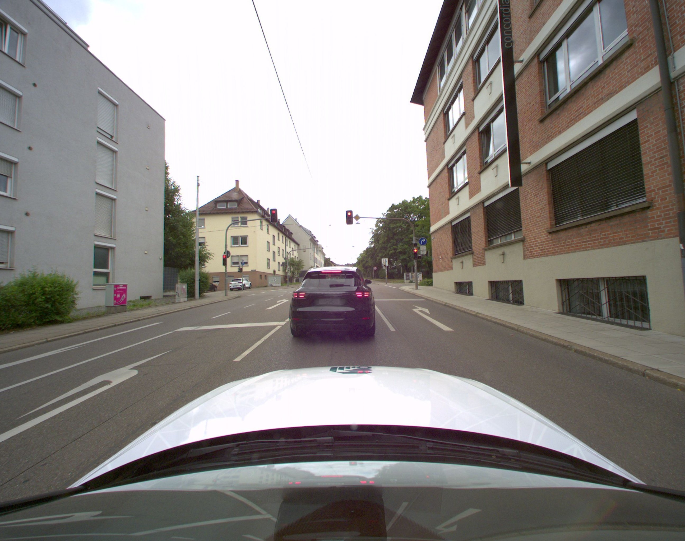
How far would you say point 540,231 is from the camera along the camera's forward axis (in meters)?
8.62

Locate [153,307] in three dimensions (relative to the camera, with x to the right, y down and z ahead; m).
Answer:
(-9.91, 1.95, 13.10)

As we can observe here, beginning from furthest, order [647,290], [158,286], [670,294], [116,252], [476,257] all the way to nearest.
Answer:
1. [158,286]
2. [116,252]
3. [476,257]
4. [647,290]
5. [670,294]

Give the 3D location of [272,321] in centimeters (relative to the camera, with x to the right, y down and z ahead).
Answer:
(-237, 165, 814)

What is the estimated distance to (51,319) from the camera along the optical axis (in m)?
8.82

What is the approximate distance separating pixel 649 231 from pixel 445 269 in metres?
11.8

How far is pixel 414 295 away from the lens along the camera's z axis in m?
16.2

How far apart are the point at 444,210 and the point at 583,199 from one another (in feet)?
33.3

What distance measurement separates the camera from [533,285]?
8.97 m

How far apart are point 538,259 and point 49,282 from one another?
16.8 meters

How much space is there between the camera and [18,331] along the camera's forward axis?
7.98 m

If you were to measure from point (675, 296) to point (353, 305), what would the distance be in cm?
639

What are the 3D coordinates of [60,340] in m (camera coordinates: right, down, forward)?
(-8.05, 1.99, 7.20)

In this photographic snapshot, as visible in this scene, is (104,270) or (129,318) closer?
(129,318)

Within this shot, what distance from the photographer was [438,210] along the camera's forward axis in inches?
719

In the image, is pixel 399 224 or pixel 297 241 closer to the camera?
pixel 399 224

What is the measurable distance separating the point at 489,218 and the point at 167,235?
69.4 ft

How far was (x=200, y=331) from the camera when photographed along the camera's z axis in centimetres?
723

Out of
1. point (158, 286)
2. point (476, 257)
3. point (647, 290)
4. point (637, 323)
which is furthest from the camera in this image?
point (158, 286)

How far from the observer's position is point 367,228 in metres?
55.7

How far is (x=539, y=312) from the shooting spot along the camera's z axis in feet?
26.1

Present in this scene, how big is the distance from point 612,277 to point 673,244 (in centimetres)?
159

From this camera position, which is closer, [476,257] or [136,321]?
[136,321]
